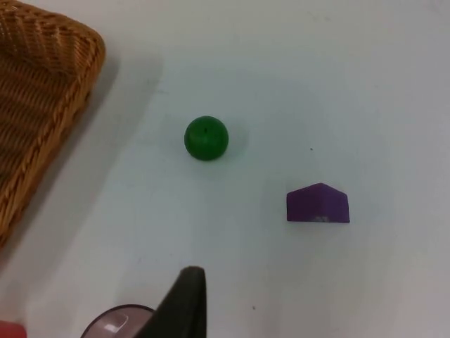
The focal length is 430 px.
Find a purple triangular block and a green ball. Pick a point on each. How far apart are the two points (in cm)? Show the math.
Purple triangular block: at (318, 204), depth ≈ 38.8 cm
Green ball: at (206, 137), depth ≈ 41.6 cm
Gap in the image plane ≈ 12.0 cm
Depth gap = 41.6 - 38.8 = 2.8 cm
Distance = sqrt(gap in the image plane^2 + depth gap^2) = sqrt(12.0^2 + 2.8^2) = 12.3 cm
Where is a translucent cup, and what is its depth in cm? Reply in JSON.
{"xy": [116, 320], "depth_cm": 29.5}
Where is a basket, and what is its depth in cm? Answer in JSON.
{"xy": [35, 105], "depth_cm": 46.4}
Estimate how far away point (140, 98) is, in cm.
47.9
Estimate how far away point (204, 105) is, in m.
0.47
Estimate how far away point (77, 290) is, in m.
0.39
